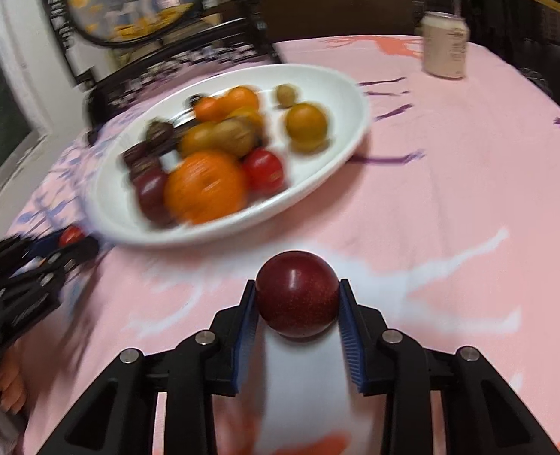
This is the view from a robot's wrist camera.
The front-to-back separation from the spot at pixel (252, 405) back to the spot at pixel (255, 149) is 0.055 m.
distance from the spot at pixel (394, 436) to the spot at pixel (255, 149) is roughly 0.154 m
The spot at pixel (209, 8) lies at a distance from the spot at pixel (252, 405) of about 1.325 m.
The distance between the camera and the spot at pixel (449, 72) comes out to 0.243 m.
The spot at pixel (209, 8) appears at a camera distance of 0.846 m.
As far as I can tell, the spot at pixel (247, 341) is 0.088 m from the camera.
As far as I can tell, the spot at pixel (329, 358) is 0.108 m from the camera.
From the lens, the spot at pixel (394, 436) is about 0.039 m away.
